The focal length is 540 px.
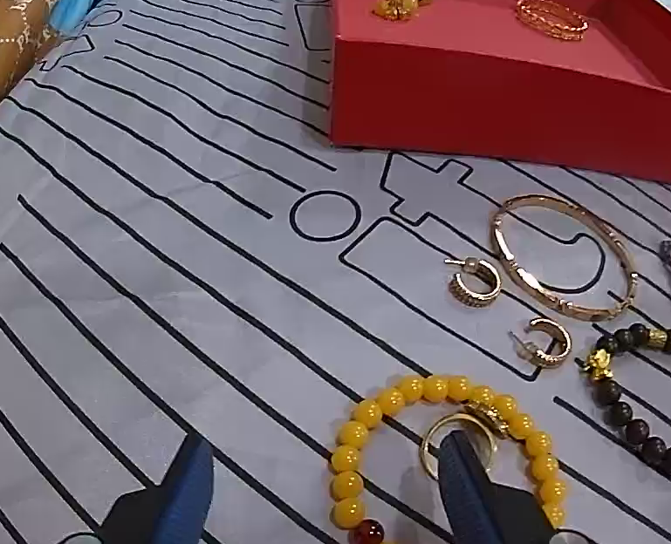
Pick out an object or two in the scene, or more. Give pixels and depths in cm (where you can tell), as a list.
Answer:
- yellow bead bracelet [440, 483]
- bed [147, 295]: 16.6 cm

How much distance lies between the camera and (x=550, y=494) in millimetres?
131

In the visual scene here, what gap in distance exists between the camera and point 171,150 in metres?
0.217

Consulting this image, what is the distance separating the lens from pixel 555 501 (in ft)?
0.425

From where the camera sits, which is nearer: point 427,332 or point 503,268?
point 427,332

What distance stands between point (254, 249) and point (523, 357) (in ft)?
0.317

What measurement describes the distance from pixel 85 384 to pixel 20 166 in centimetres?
11.9

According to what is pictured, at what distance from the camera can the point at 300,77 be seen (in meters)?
0.264

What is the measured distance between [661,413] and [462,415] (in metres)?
0.073

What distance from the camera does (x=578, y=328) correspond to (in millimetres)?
173

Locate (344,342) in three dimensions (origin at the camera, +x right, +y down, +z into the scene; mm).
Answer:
(3, 21, 162)

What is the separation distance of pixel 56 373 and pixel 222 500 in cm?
6.5

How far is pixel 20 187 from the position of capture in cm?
19.5

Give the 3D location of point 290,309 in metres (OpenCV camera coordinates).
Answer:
(-0.014, 0.012, 0.168)

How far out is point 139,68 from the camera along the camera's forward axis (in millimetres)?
261

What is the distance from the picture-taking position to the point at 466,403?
150 mm

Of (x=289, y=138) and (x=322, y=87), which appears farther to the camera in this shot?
(x=322, y=87)

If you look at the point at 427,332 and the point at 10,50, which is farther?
the point at 10,50
